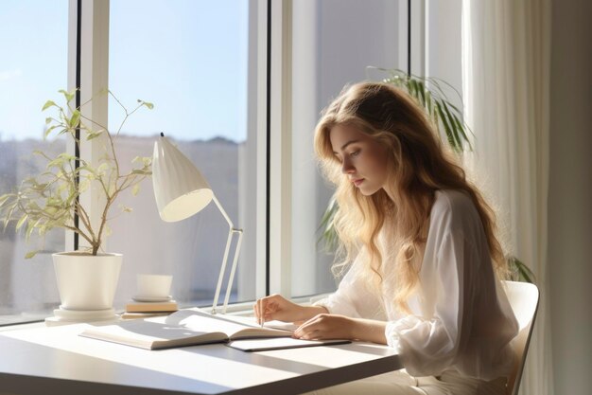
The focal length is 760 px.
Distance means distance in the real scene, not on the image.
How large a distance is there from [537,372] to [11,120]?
2349 mm

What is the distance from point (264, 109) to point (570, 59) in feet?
5.18

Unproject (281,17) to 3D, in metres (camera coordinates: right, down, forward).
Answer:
(-0.06, -0.70, 2.97)

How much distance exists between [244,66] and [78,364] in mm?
1935

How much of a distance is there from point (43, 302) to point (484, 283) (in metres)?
1.30

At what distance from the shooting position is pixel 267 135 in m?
3.00

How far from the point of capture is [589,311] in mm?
3598

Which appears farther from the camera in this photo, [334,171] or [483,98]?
[483,98]

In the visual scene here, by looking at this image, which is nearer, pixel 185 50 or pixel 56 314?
pixel 56 314

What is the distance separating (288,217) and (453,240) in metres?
1.45

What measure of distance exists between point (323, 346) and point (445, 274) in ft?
0.98

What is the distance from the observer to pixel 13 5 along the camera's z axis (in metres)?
2.15

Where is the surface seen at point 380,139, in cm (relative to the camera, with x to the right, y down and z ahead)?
(20, -14, 179)

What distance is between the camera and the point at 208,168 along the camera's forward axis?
2.82 meters

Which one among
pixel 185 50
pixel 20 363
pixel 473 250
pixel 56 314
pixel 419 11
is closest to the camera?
pixel 20 363

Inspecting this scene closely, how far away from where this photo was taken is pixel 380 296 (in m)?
2.01

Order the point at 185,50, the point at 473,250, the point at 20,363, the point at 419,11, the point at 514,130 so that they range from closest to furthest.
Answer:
the point at 20,363, the point at 473,250, the point at 185,50, the point at 514,130, the point at 419,11

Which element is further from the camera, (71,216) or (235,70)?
(235,70)

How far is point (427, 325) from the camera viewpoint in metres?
1.51

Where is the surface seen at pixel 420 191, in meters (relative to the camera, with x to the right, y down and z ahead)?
(0.29, -0.01, 1.76)

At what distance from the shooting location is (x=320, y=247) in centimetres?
333

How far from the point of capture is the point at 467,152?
312cm

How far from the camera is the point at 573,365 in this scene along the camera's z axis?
3574 millimetres
